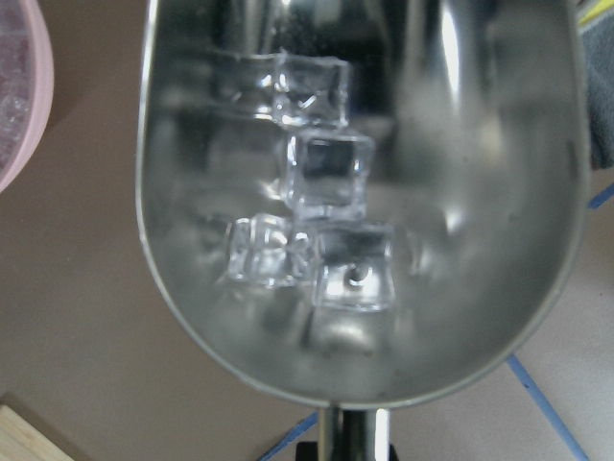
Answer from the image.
Estimate the distance between the camera and the spot at x=6, y=117. Use metres. Return JSON.
Answer: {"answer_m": 0.233}
what is distance of the spot at x=129, y=247 to the camera
Use metres. Return JSON.
Answer: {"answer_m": 0.331}
Of the spot at x=112, y=327 and the spot at x=489, y=319, which has the smaller depth? Return JSON.
Answer: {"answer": "spot at x=489, y=319"}
